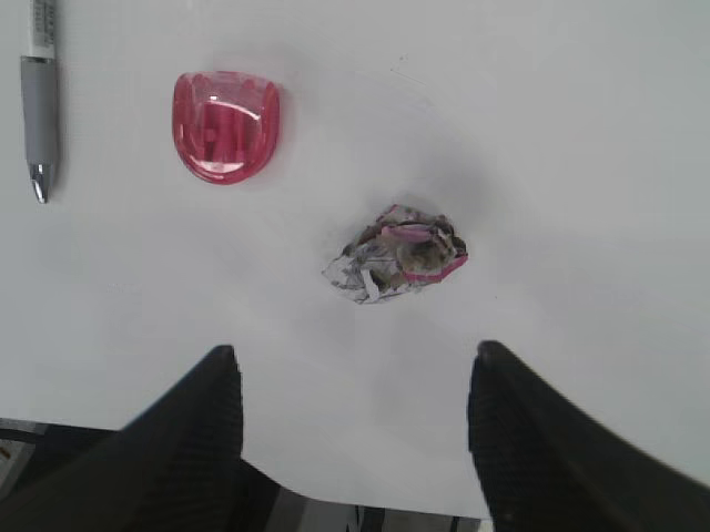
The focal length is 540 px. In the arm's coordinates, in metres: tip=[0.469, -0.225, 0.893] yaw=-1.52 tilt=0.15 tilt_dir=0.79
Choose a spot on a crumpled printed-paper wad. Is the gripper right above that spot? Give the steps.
Crumpled printed-paper wad: pixel (396, 253)
Where the gripper would land: (371, 239)
Gap right in the image: about 0.010 m
Gap up in the image: about -0.003 m
Image right, in the arm's axes = (cos(yaw), sin(yaw)) = (cos(-1.52), sin(-1.52)) = (0.051, -0.999)
Image up, in the arm's axes = (-sin(yaw), cos(yaw)) = (0.999, 0.051)
Move = gap right * image right + gap up * image up = 0.010 * (0.051, -0.999) + (-0.003) * (0.999, 0.051) = (-0.002, -0.010) m
New position = tip + move = (0.469, -0.225) + (-0.002, -0.010) = (0.467, -0.235) m
Length of the move = sqrt((-0.002)^2 + (-0.010)^2) = 0.010 m
Lined up (within 0.02 m)? 0.010 < 0.02, so yes
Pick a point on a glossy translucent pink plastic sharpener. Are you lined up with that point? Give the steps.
Glossy translucent pink plastic sharpener: pixel (224, 124)
Where the gripper would land: (371, 239)
Gap right in the image: about -0.054 m
Gap up in the image: about 0.042 m
Image right, in the arm's axes = (cos(yaw), sin(yaw)) = (cos(-1.52), sin(-1.52)) = (0.051, -0.999)
Image up, in the arm's axes = (-sin(yaw), cos(yaw)) = (0.999, 0.051)
Move = gap right * image right + gap up * image up = -0.054 * (0.051, -0.999) + 0.042 * (0.999, 0.051) = (0.039, 0.056) m
New position = tip + move = (0.469, -0.225) + (0.039, 0.056) = (0.508, -0.169) m
Length of the move = sqrt(0.039^2 + 0.056^2) = 0.068 m
Lined up (within 0.02 m)? 0.068 >= 0.02, so no
